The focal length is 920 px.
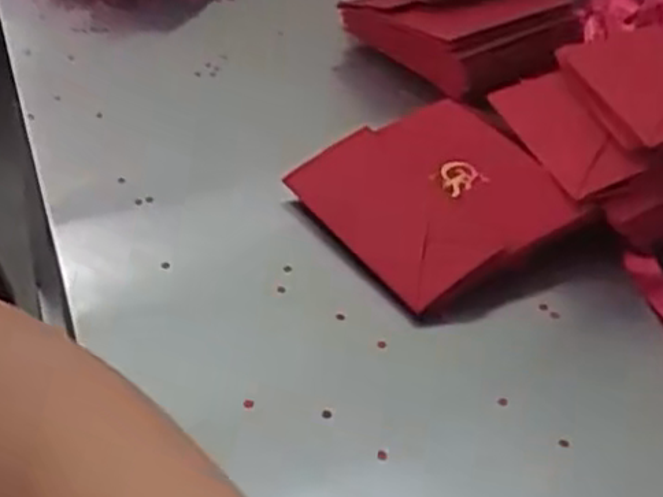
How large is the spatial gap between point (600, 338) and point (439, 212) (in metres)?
0.118

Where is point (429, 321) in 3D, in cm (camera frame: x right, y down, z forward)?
(5.5, 4.1, 52.7)

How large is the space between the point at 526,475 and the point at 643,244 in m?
0.176

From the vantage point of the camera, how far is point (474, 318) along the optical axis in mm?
534

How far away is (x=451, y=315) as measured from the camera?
1.747 ft

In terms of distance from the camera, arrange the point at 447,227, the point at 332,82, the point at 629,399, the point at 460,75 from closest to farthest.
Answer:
the point at 629,399 → the point at 447,227 → the point at 460,75 → the point at 332,82

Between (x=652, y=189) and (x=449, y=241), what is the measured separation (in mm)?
129

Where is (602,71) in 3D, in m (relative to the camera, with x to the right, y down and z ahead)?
(0.181, -0.118, 0.622)

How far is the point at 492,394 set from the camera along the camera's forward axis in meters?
0.493

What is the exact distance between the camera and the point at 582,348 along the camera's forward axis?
52.1 cm

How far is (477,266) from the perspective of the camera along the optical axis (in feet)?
1.748

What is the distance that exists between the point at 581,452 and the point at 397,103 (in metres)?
0.358

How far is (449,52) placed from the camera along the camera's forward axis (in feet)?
2.242

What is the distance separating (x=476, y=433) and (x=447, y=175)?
0.167m

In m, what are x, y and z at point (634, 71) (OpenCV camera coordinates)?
(0.199, -0.116, 0.612)

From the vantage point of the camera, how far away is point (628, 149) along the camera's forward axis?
0.568m

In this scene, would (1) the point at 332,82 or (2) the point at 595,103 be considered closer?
(2) the point at 595,103

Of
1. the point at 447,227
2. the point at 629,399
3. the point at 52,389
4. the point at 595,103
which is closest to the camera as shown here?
the point at 52,389

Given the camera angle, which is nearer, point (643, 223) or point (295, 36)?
point (643, 223)

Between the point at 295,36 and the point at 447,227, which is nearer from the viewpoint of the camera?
the point at 447,227

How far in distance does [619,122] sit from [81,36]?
0.447 metres

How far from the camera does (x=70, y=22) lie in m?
0.783

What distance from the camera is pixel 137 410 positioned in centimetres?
28.9
